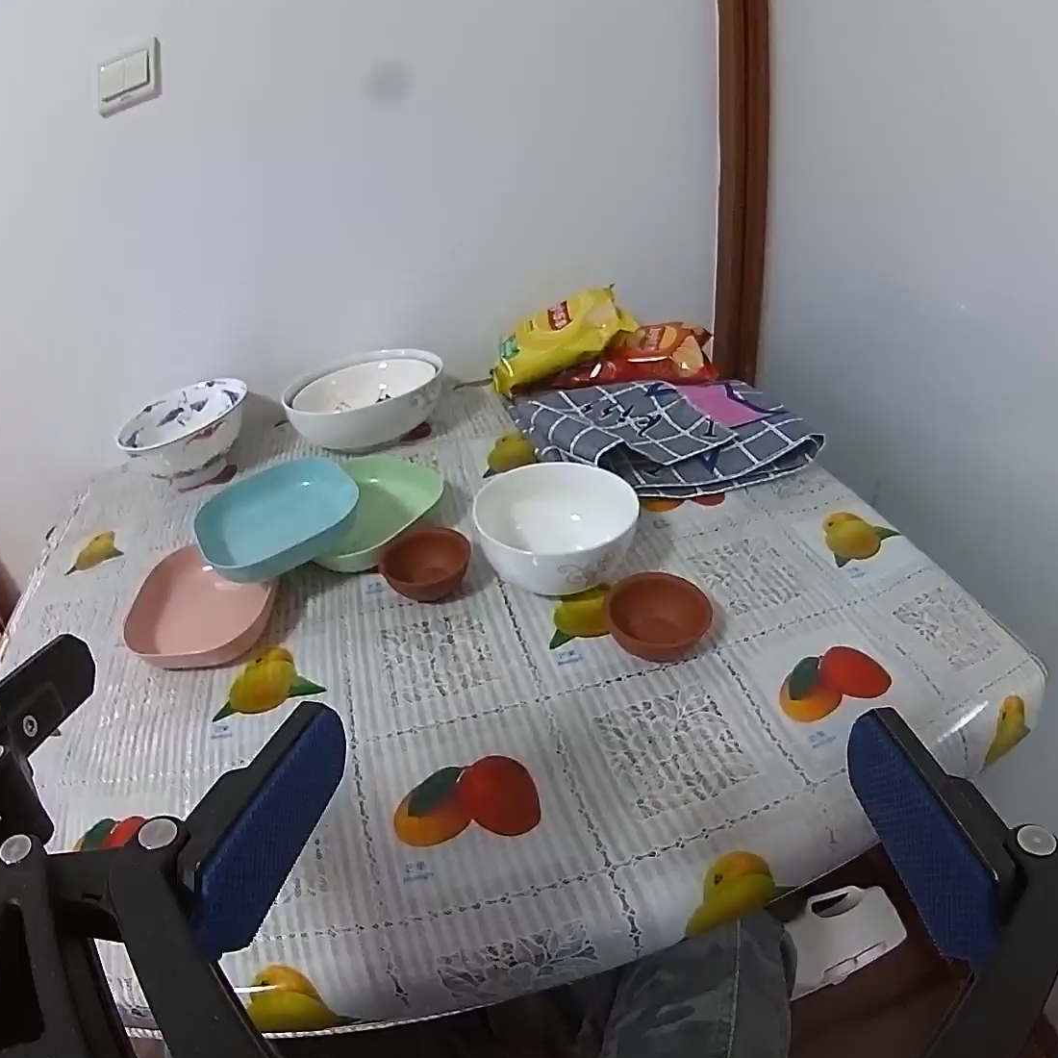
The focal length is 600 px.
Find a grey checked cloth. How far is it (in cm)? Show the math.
Position in the image: (673, 438)
Edges: (532, 441), (824, 438)
Apparent size = sqrt((824 - 532)^2 + (441 - 438)^2) = 292 px
Physical size: about 29.0 cm
Distance = focal length * physical size / apparent size = 600 * 29.0 / 292 = 59.6 cm
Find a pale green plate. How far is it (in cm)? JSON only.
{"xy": [401, 490], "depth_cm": 54.8}
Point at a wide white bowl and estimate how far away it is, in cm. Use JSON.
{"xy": [182, 438], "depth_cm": 51.5}
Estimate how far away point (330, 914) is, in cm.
24.3
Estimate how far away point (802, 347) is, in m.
0.76
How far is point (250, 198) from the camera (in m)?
0.55
